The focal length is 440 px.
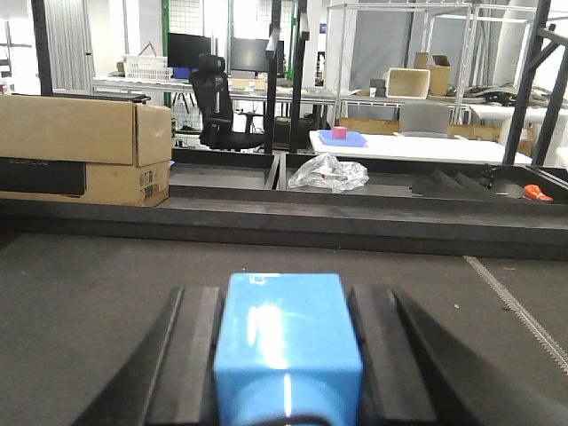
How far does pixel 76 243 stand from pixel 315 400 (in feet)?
3.109

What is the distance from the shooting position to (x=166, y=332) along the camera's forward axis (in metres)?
0.089

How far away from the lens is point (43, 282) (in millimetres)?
773

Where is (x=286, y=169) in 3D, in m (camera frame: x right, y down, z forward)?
(0.013, -0.115, 1.763)

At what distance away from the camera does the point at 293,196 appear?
3.910 feet

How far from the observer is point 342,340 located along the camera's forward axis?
85 mm

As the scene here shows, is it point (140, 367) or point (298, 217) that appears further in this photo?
point (298, 217)

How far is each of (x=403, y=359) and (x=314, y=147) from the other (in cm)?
198.2

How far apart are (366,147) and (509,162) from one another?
61.2 cm

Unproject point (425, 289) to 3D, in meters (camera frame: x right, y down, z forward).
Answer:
(0.263, 0.168, 0.815)

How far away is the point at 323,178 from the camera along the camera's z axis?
1616 millimetres

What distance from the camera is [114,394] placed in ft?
0.243

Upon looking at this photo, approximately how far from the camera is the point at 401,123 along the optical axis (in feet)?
10.042

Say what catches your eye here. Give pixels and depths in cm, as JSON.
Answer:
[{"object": "blue block", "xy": [288, 337], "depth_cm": 8.5}]

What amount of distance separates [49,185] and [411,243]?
2.565ft

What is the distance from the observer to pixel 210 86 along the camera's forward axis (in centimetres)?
319.8

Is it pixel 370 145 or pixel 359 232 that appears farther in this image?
pixel 370 145
